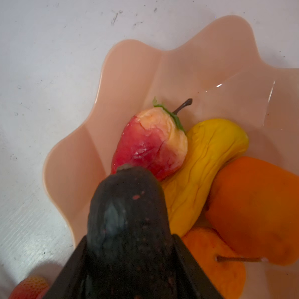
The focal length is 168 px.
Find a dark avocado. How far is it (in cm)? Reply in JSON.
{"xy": [126, 211], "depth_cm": 7.1}
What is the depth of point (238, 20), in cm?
13.3
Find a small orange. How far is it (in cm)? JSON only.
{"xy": [211, 259], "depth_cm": 12.4}
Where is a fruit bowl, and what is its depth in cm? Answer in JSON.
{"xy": [221, 57], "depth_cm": 14.8}
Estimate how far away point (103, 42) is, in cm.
20.1
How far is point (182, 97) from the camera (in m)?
0.17
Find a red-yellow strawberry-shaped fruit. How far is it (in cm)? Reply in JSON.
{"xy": [152, 145], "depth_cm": 12.4}
